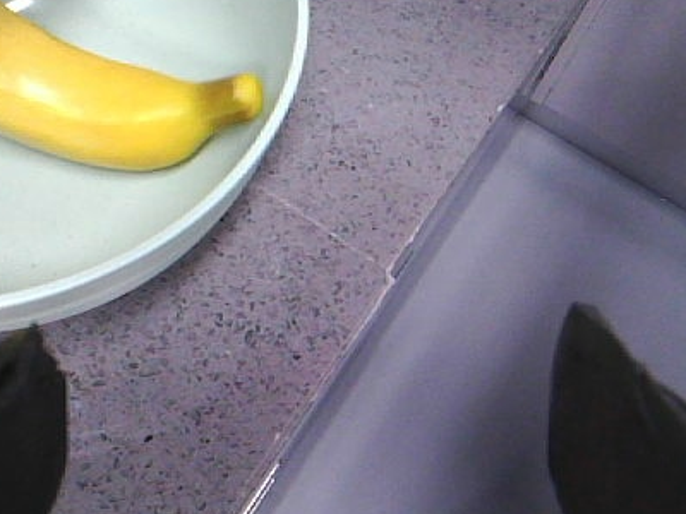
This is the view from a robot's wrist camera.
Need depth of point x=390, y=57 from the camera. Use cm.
36.6 cm
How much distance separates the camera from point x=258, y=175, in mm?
332 mm
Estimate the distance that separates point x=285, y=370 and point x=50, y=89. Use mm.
126 mm
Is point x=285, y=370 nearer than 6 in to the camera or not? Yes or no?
No
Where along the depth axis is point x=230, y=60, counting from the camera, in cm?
30.2 cm
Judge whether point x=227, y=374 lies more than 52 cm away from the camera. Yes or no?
No
